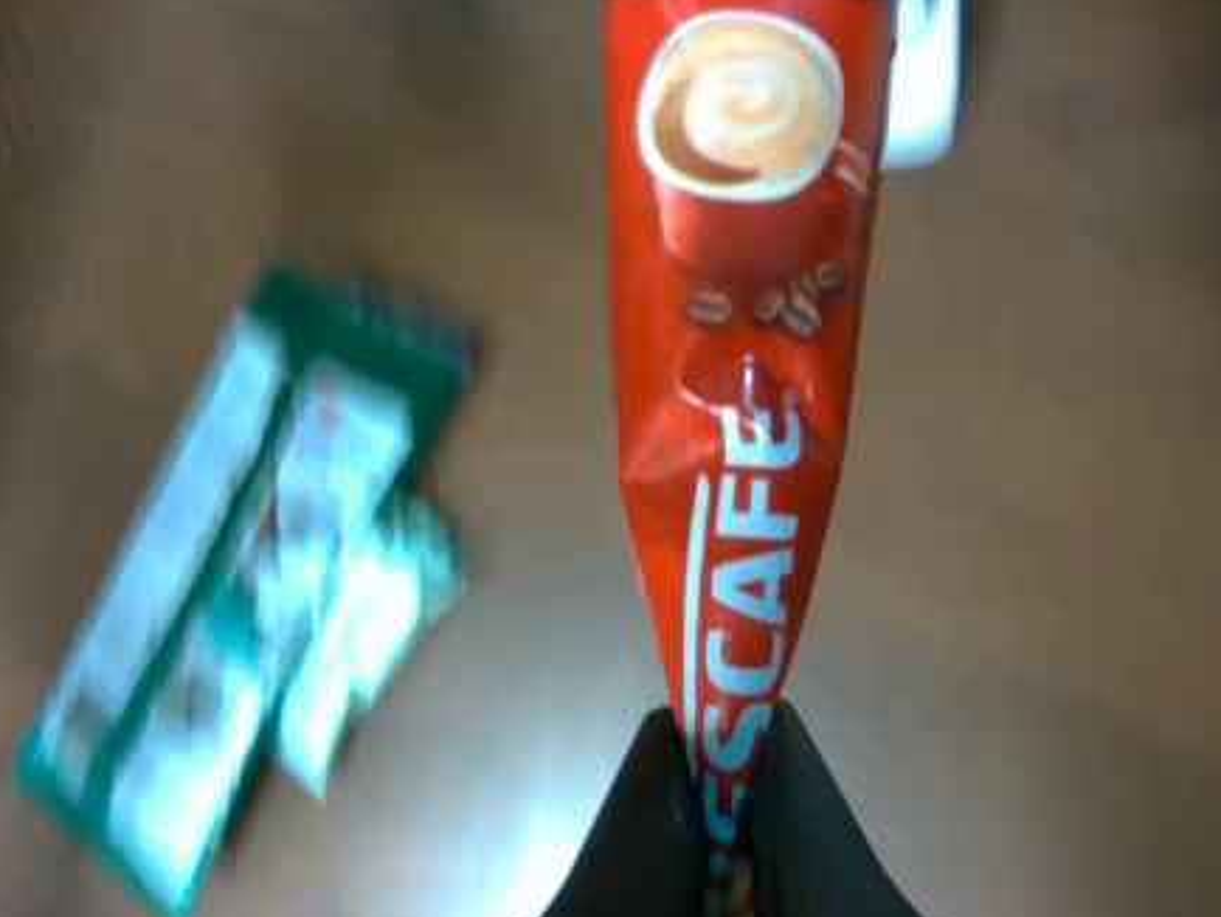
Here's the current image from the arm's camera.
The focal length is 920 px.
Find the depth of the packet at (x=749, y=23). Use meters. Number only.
0.076
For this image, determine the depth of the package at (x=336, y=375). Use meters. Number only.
0.441
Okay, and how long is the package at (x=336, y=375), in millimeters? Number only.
307
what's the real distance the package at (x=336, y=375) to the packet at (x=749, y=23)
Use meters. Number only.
0.407
